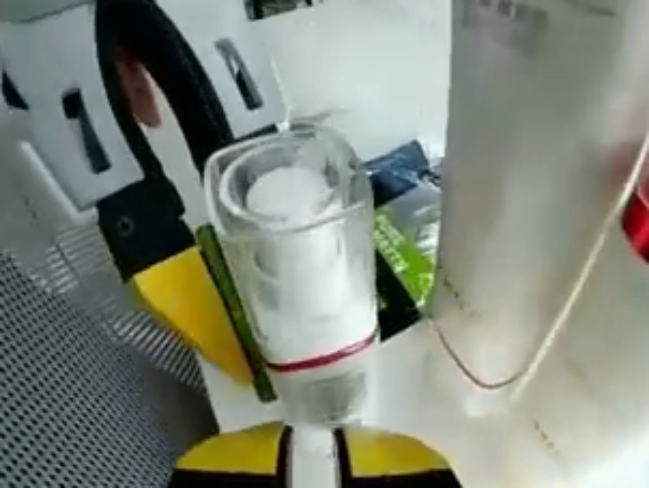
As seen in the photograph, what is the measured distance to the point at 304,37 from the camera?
0.424m

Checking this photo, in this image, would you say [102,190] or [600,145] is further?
[102,190]

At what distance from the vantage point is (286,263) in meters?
0.079

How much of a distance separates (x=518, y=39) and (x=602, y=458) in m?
0.099

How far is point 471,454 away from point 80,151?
163 millimetres

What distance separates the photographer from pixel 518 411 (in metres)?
0.122

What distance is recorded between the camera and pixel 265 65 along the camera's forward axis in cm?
13.9

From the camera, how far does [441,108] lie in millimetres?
306

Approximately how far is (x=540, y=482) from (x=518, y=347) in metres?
0.057

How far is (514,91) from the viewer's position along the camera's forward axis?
7.7 cm

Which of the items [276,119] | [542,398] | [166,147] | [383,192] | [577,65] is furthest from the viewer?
[166,147]

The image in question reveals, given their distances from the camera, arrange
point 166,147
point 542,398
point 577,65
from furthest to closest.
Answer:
1. point 166,147
2. point 542,398
3. point 577,65

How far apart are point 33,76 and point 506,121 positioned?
12.0 cm

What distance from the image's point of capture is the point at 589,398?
8.3cm

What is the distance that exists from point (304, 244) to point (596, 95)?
56 mm

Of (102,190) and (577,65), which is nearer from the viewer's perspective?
(577,65)

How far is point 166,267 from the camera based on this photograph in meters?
0.117

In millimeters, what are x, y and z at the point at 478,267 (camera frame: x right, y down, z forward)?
(38, 6, 109)

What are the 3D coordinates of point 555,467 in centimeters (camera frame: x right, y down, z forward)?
(6.7, 6.6, 10.8)

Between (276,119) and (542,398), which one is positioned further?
(276,119)

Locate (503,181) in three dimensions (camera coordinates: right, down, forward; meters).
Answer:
(0.037, -0.013, 0.088)

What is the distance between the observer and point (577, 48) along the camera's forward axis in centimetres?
6.1

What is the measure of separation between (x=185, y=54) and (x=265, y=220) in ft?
0.259
